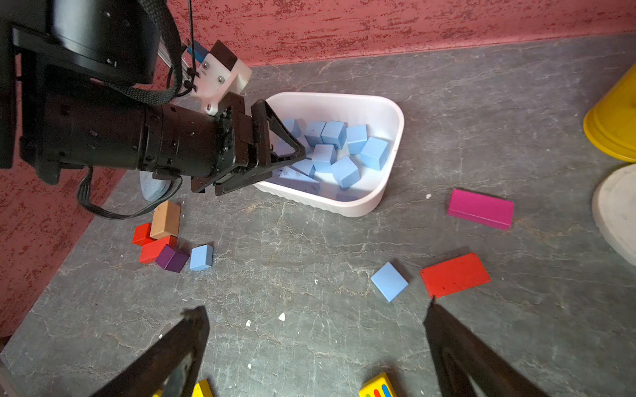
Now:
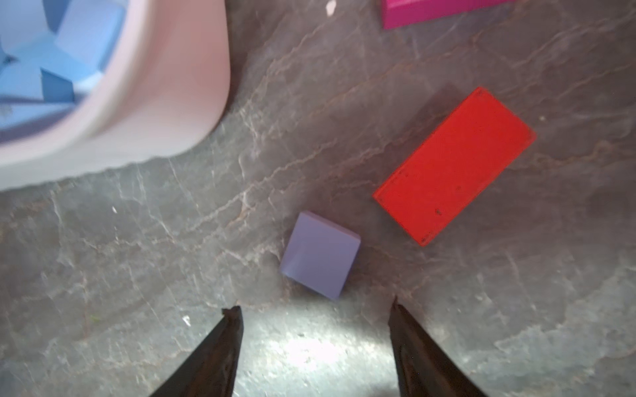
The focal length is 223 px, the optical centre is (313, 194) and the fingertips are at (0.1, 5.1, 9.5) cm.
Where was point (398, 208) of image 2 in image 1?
[428, 279]
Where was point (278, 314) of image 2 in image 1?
[358, 299]
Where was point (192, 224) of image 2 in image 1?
[337, 244]
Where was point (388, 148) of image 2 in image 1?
[432, 257]
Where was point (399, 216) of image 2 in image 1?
[427, 282]
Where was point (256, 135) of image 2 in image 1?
[379, 225]
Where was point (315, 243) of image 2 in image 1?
[390, 276]
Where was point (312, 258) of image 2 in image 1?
[386, 281]
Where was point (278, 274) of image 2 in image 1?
[365, 283]
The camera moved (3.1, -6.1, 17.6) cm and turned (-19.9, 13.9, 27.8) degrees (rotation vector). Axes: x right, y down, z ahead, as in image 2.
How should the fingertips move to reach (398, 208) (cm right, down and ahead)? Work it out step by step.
Same point in image 1: (428, 279)
Lens distortion: small, but non-square pixels can throw off triangulation
Depth ~ 9.6 cm
Right of the camera = (x - centre x) * depth / focal length = (398 - 313) * 9.6 / 223 = 3.7 cm
Down from the camera = (y - centre y) * depth / focal length = (208 - 194) * 9.6 / 223 = 0.6 cm
From the fingertips = (right, down, depth) - fingertips = (3.7, 0.6, 9.6) - (0.1, 5.1, 9.5) = (3.6, -4.5, 0.1) cm
Between the fingers? no
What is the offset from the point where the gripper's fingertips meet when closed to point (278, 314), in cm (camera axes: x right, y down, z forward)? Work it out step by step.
Same point in image 1: (358, 299)
Lens distortion: small
With the camera's turn undone = (358, 299) rotated by (19.9, -13.9, -27.8) degrees = (325, 199)
Parallax in y = 199 - 314 = -115 px
Pixels from centre = 199 - 194 = 5 px
Depth = (focal length * move down - pixels from centre * move ahead) / parallax = (223 * (-6.1) - 5 * 17.6) / (-115) = (-1360.3 - 88) / (-115) = -1448.3 / (-115) = 12.6 cm
Right of the camera ~ -2.0 cm
Down from the camera ~ 6.3 cm
From the fingertips = (right, down, depth) - fingertips = (-2.0, 6.3, 12.6) - (0.1, 5.1, 9.5) = (-2.1, 1.2, 3.1) cm
Between the fingers? no
